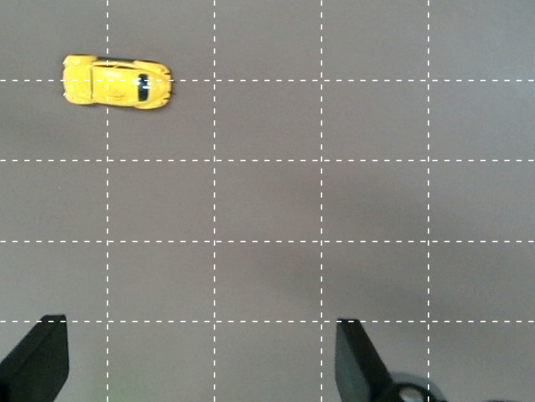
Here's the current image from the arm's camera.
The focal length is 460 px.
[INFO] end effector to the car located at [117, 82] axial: 274 mm
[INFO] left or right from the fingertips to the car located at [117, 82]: left
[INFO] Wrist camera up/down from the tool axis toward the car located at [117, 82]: up
